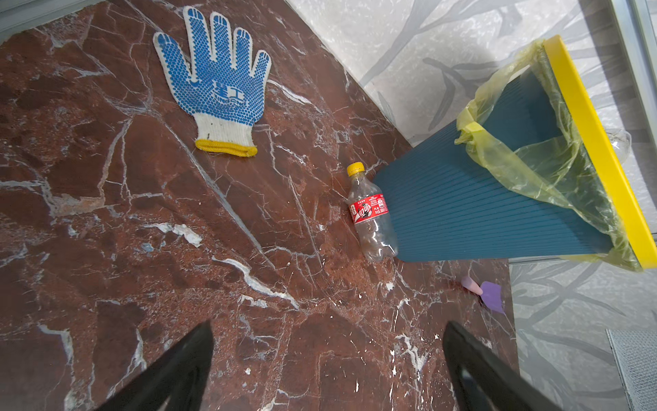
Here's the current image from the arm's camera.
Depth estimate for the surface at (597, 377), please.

57.7 cm

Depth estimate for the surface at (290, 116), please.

39.4 cm

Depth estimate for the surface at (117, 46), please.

26.6 cm

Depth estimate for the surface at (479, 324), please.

58.0 cm

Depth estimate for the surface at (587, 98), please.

20.4 cm

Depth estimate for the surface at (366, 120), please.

52.9 cm

